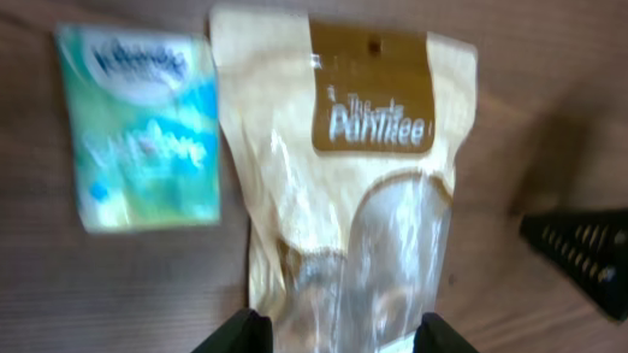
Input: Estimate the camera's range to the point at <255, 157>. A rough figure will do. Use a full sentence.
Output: The camera sees the point at <255, 157> at a depth of 0.17 meters.
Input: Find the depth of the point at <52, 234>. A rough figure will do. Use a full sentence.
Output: The camera is separated from the point at <52, 234> by 0.17 meters.
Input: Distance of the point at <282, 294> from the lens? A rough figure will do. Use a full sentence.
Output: The depth at the point at <282, 294> is 0.19 meters.
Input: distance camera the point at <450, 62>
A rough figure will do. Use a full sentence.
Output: Measured from the camera, the point at <450, 62> is 0.22 meters away.
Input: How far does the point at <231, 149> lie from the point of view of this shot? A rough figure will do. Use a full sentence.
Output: Relative to the camera, the point at <231, 149> sits at a depth of 0.18 meters.
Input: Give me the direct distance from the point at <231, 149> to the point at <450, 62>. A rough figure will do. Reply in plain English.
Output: Straight-line distance, the point at <231, 149> to the point at <450, 62>: 0.13 meters.
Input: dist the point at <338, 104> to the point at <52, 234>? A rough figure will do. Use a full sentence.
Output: As the crow flies, the point at <338, 104> to the point at <52, 234> is 0.14 meters.
